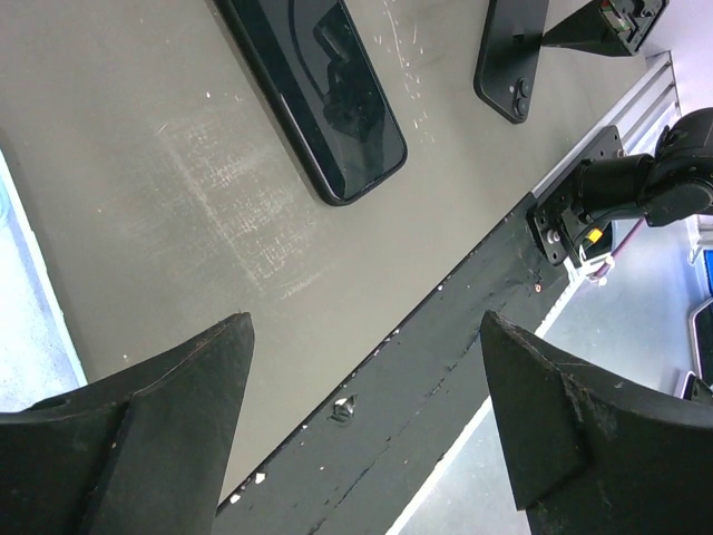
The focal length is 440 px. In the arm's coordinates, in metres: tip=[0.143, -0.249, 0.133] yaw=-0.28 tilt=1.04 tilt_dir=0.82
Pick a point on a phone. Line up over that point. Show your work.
Phone: at (301, 45)
Spot straight below the gripper: (237, 303)
Gap right in the image ~ 0.031 m
Gap up in the image ~ 0.149 m
Image right, in the arm's axes = (cos(yaw), sin(yaw)) = (cos(-0.28), sin(-0.28)) = (0.961, -0.276)
Image up, in the arm's axes = (-sin(yaw), cos(yaw)) = (0.276, 0.961)
Move = gap right * image right + gap up * image up = 0.031 * (0.961, -0.276) + 0.149 * (0.276, 0.961) = (0.071, 0.135) m
New position = tip + move = (0.143, -0.249) + (0.071, 0.135) = (0.214, -0.114) m
Distance to move = sqrt(0.071**2 + 0.135**2) = 0.153 m
Already lined up (within 0.02 m)? 0.153 >= 0.02, so no
